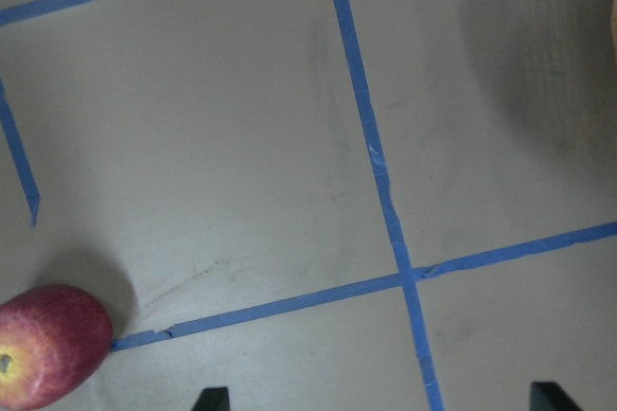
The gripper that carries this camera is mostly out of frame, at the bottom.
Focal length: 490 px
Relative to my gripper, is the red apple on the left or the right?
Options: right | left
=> left
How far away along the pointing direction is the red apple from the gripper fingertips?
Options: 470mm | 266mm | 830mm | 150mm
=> 150mm
